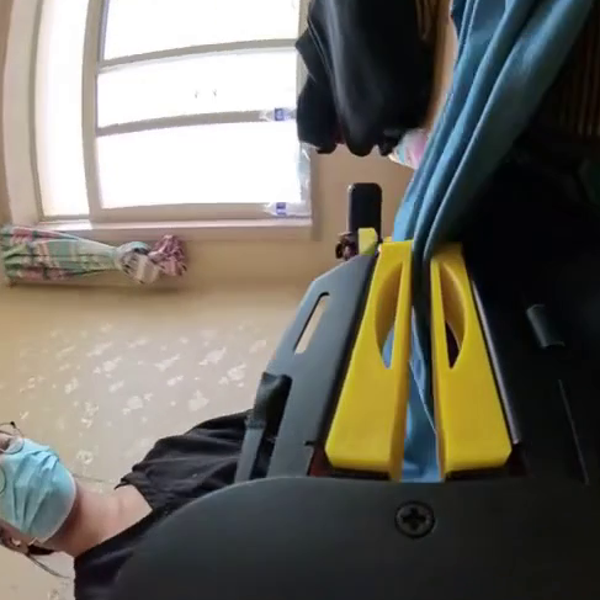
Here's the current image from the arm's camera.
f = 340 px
Operator: I need to know: is pixel 116,155 over 3.4 ft from the camera? Write 1 for yes and 0 for no.
Robot: 1
Operator: What distance is pixel 123,219 from the camera at? Reply in plain English.
Robot: The camera is separated from pixel 123,219 by 7.7 ft.
Operator: Roughly how far is pixel 207,129 from pixel 165,186 in the actual scene? Reply in plain English.
Robot: Taking depth into account, pixel 207,129 and pixel 165,186 are 1.6 ft apart.
Operator: For this image, is pixel 207,129 less than 4 ft away from the camera? Write 1 for yes and 0 for no.
Robot: 0
Operator: Please report the distance between the lens and pixel 229,256. Reply in plain English.
Robot: The camera is separated from pixel 229,256 by 7.0 ft.
Operator: Looking at this photo, would you say pixel 139,420 is nearer to the camera than pixel 165,186? Write 1 for yes and 0 for no.
Robot: 1
